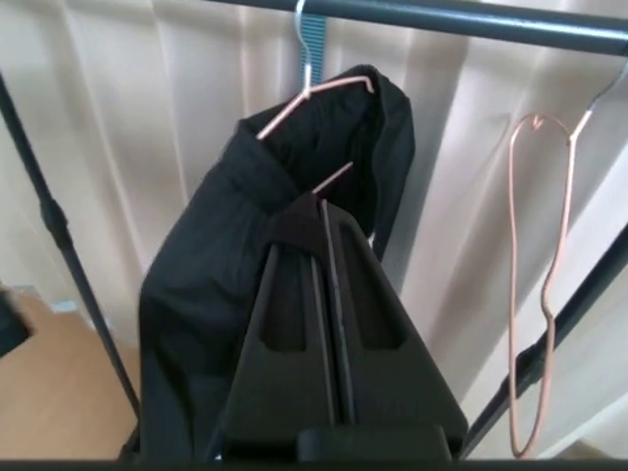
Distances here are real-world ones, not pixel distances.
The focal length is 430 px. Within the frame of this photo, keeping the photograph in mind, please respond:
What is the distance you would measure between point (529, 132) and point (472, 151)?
8.5 cm

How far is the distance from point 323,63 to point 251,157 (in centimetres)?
25.6

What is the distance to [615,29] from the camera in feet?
0.984

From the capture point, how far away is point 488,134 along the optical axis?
0.591 metres

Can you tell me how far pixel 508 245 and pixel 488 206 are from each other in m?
0.071

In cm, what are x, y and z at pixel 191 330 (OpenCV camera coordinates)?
(-11.9, 9.2, 40.6)

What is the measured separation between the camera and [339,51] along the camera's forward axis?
1.783 feet

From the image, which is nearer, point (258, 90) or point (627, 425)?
point (258, 90)

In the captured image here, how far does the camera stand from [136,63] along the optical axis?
0.675m

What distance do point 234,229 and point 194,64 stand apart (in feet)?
1.217

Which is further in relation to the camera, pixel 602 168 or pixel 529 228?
pixel 529 228

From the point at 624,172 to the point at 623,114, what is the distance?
0.237ft

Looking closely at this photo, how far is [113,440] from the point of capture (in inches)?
48.61

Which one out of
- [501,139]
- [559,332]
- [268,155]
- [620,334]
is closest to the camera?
[268,155]

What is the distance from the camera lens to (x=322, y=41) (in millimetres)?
534

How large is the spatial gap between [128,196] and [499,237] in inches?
29.03

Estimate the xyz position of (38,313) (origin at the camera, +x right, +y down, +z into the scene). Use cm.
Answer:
(-105.3, 29.8, 154.5)

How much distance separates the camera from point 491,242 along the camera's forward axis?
741 millimetres

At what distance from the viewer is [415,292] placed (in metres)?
0.799

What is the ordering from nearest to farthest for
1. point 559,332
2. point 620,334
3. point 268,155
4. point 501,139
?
point 268,155
point 559,332
point 501,139
point 620,334

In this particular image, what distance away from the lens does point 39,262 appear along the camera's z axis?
133.6 centimetres

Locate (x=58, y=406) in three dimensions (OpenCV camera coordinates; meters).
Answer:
(-0.819, 0.547, 1.296)
